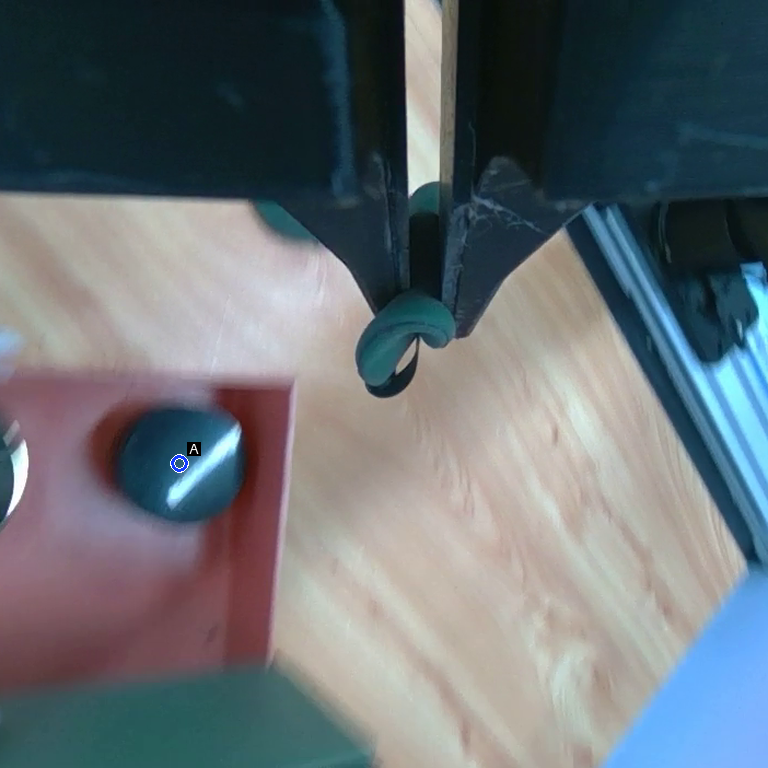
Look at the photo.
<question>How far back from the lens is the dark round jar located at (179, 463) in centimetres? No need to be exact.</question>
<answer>25</answer>
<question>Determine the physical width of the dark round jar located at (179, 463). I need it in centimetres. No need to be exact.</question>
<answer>5</answer>
